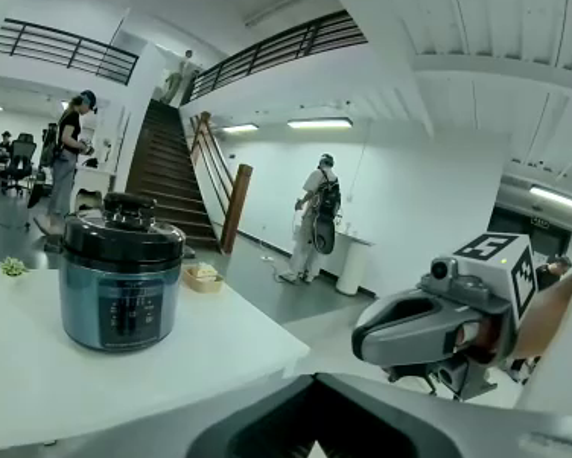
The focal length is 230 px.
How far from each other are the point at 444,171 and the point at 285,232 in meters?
2.78

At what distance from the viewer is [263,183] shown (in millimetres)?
4831

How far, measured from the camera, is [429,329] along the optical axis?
141mm

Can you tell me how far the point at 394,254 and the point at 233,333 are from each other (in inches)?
110.84

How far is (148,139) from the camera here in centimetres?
226.8

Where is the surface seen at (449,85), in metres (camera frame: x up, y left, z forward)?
(1.546, -1.618, 1.890)

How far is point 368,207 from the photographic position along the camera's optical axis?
3.24m

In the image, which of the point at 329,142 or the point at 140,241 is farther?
the point at 329,142

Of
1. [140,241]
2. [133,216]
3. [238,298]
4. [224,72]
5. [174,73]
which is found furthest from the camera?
[174,73]

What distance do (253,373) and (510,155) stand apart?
160.63 inches

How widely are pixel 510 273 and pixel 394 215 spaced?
3.12 m

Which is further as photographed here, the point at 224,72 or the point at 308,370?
the point at 224,72

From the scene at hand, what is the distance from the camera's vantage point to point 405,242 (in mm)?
2809

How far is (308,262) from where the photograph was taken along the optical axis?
3115 millimetres

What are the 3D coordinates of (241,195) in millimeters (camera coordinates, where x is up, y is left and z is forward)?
(478, 631, 3256)

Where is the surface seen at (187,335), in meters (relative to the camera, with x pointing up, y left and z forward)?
(-0.251, 0.244, 0.500)

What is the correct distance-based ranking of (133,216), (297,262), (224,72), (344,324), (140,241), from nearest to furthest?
1. (140,241)
2. (133,216)
3. (344,324)
4. (297,262)
5. (224,72)

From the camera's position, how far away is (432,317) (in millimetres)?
155

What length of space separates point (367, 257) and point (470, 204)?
149.0 centimetres

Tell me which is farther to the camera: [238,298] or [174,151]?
[174,151]

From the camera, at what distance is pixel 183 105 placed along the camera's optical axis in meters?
5.46

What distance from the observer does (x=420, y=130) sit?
9.372 feet

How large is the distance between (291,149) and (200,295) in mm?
4148
